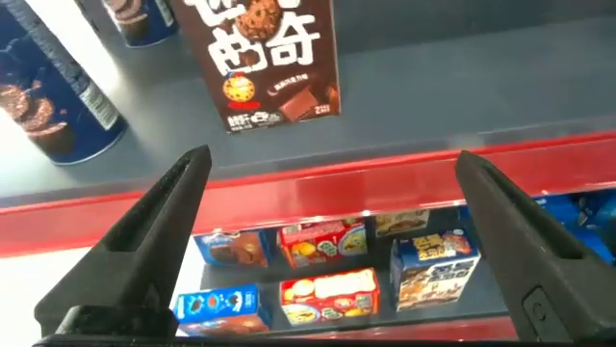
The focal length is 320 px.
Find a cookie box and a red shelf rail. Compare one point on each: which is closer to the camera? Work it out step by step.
Cookie box: at (332, 297), depth ≈ 49.2 cm
Red shelf rail: at (561, 165), depth ≈ 21.9 cm
Compare the depths: 21.9 < 49.2
Answer: red shelf rail
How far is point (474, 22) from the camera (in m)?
0.324
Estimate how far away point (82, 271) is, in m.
0.073
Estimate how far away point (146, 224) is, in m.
0.089
